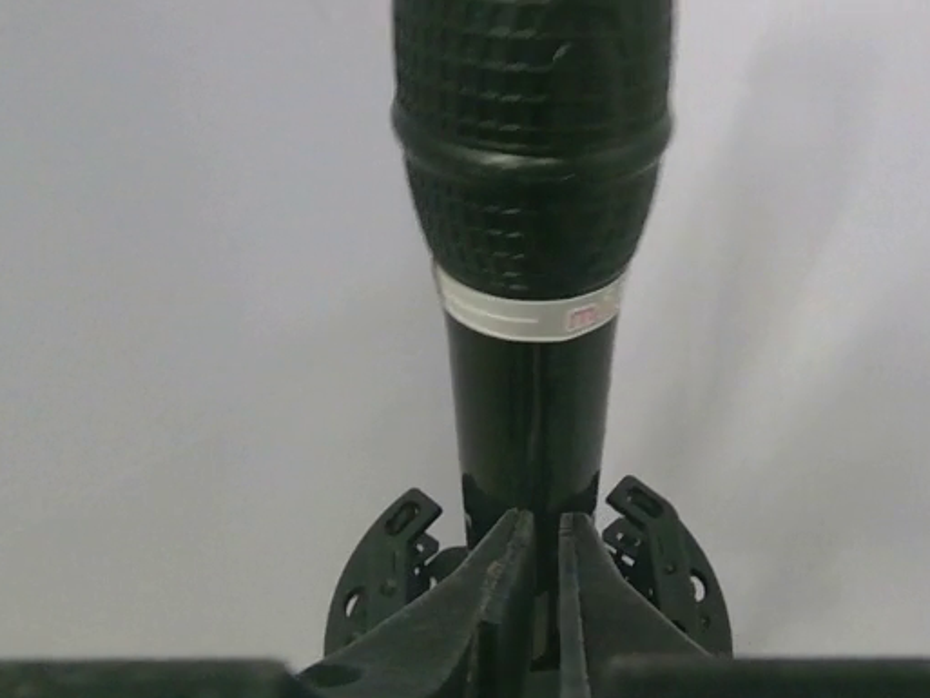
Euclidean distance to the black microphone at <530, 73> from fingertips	8.9 centimetres
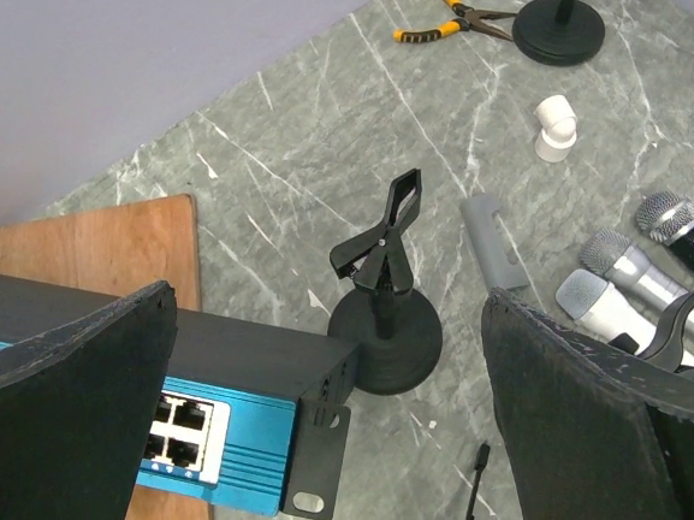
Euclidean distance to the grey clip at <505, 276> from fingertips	38.9 centimetres
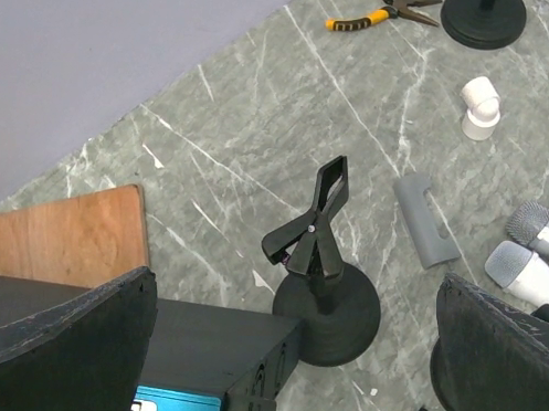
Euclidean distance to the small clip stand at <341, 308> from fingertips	33.6 centimetres
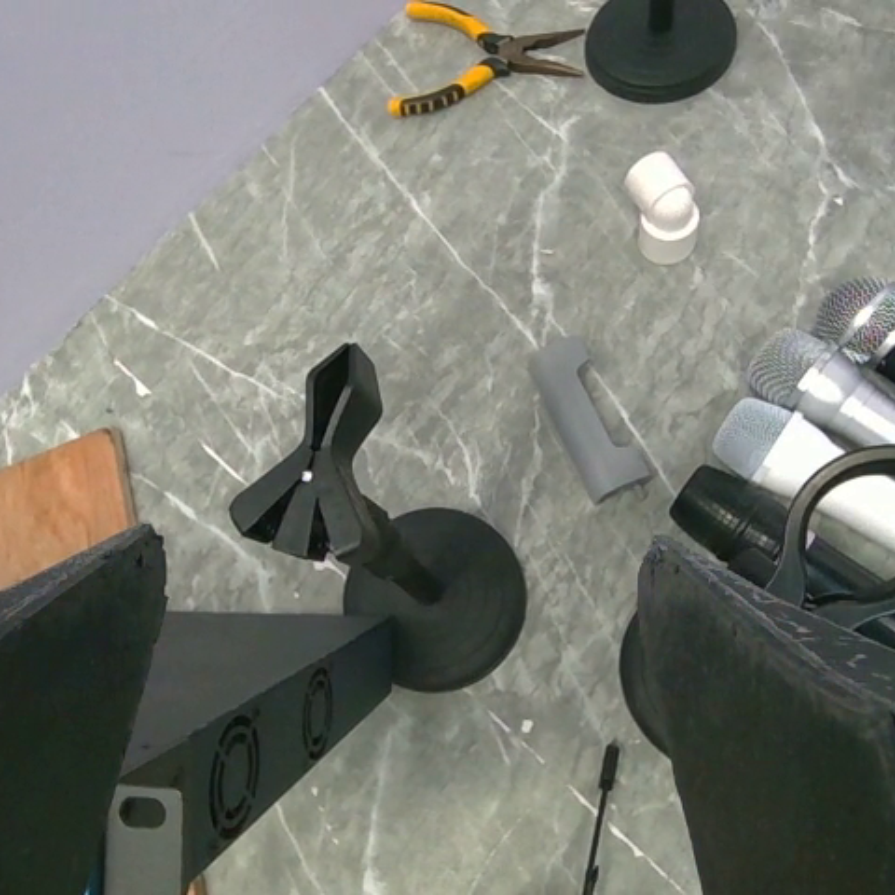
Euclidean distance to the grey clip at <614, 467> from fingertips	34.7 centimetres
